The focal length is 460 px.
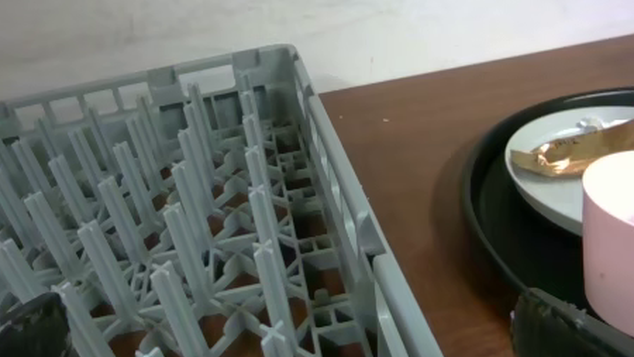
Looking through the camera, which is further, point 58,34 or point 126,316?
point 58,34

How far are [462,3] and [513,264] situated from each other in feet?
1.281

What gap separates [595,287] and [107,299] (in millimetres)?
314

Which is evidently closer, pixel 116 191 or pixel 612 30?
pixel 116 191

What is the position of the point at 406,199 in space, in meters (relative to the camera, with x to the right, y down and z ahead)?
(0.077, 0.018, 0.404)

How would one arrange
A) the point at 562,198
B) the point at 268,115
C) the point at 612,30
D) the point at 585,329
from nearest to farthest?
the point at 585,329
the point at 562,198
the point at 268,115
the point at 612,30

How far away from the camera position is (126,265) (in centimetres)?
35.5

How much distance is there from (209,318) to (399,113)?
0.332 meters

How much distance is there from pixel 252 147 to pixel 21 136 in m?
0.303

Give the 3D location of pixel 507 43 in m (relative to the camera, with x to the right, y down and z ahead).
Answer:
(0.258, -0.184, 0.622)

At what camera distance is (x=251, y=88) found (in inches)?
19.06

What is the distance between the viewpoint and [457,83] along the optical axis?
0.586m

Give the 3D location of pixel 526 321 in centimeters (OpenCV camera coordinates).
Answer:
(4.2, 2.8, 9.5)

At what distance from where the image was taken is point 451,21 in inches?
23.45

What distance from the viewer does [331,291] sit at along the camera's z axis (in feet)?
1.040

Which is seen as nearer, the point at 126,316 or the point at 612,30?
the point at 126,316

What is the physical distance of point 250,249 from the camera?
1.181 ft

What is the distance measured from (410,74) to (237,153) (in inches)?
11.38

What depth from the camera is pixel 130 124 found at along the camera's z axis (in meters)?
0.403

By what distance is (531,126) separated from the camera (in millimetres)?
424

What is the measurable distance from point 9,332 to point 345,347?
226 millimetres

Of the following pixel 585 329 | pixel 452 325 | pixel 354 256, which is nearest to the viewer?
pixel 585 329

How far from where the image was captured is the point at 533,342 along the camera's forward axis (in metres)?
0.093
